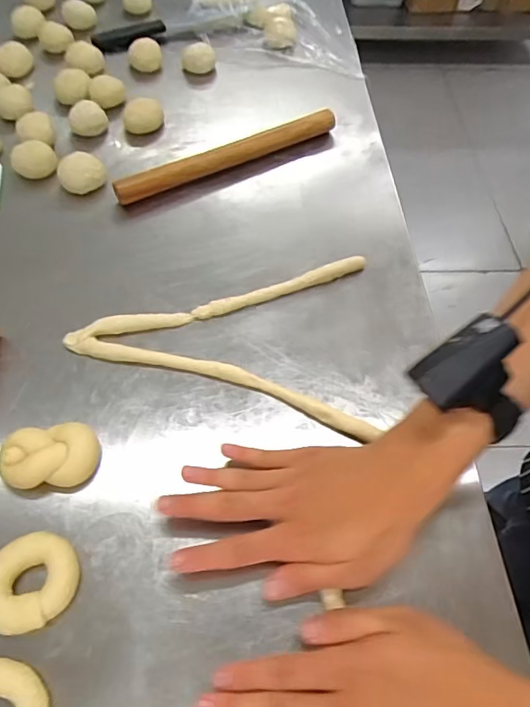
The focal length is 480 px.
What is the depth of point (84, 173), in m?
0.563
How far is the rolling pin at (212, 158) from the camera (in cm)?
60.3
